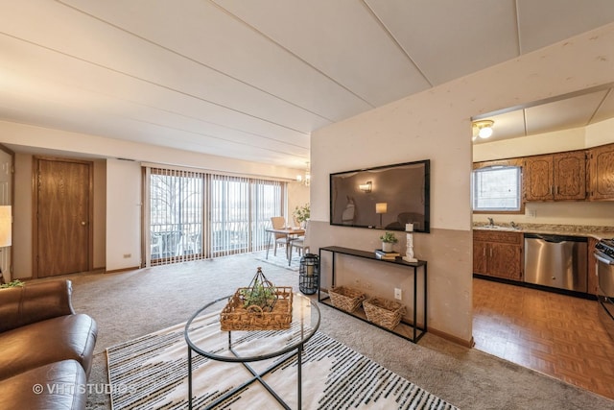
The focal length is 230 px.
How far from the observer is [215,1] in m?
1.32

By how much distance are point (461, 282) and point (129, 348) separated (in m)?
3.09

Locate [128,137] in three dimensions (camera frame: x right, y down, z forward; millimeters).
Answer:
(-3191, -1198, 4023)

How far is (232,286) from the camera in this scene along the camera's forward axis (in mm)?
3629

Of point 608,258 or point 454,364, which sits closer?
point 454,364

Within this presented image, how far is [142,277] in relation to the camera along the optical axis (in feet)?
13.4

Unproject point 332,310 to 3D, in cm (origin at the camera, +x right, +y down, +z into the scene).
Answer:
(32, 131, 279)

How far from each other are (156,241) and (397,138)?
202 inches

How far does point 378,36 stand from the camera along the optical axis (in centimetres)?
160

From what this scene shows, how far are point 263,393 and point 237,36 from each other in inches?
98.1

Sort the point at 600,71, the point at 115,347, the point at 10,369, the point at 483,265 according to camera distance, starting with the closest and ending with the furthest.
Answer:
the point at 10,369
the point at 600,71
the point at 115,347
the point at 483,265

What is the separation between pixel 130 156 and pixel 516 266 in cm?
700

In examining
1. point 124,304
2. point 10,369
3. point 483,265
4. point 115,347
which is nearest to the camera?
point 10,369

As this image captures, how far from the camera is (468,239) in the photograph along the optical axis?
2.09 m

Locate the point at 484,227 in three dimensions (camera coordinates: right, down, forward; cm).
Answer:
(322, 40, 409)

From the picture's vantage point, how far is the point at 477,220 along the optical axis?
448cm

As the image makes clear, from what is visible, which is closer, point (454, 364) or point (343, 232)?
point (454, 364)

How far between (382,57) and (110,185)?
508cm

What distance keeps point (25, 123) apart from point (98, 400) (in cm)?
416

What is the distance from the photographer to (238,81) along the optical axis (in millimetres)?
2174

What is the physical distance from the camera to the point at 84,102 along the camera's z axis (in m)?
2.61

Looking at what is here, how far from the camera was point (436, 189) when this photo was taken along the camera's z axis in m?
2.29

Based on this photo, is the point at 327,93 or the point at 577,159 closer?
the point at 327,93
